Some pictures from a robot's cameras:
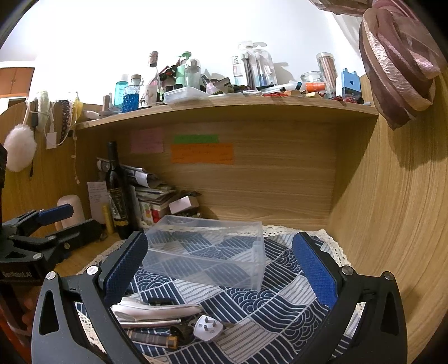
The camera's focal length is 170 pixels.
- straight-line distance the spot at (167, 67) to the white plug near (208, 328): 61.9 cm
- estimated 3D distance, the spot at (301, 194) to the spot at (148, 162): 52.4 cm
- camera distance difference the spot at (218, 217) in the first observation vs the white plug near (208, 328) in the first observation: 38.8 cm
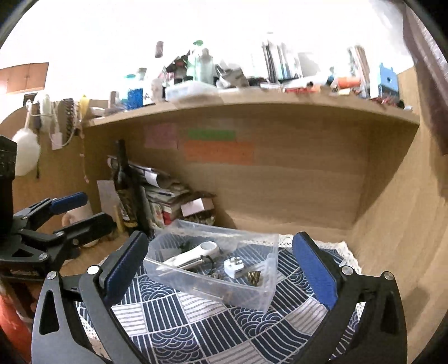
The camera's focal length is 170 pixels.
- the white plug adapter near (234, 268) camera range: 32.2 cm
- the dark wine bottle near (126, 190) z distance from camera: 40.4 cm
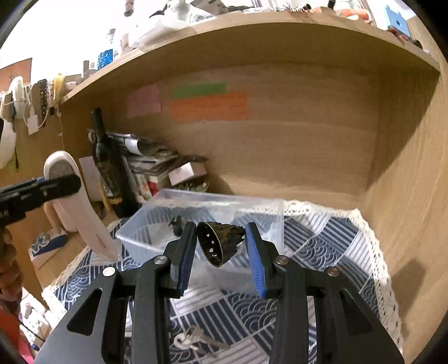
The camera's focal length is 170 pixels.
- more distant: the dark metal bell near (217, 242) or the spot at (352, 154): the spot at (352, 154)
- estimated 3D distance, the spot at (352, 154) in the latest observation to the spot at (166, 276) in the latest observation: 41.7 cm
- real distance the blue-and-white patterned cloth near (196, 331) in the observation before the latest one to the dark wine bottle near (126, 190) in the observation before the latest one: 36.3 cm
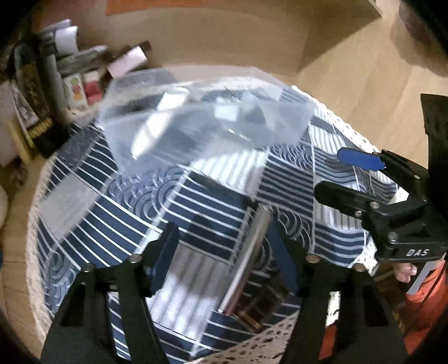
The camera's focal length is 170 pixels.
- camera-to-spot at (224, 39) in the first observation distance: 42.4 cm
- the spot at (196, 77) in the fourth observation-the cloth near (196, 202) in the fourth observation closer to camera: the cloth near (196, 202) in the fourth observation
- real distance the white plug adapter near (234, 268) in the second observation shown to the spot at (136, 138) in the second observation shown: 55.1 cm
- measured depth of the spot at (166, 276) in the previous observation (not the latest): 7.0 cm
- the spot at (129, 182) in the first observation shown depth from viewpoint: 46.4 cm
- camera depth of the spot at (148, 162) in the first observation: 58.2 cm
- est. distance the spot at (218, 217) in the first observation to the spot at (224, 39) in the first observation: 61.5 cm
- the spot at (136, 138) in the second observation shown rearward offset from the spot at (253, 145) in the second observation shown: 14.3 cm
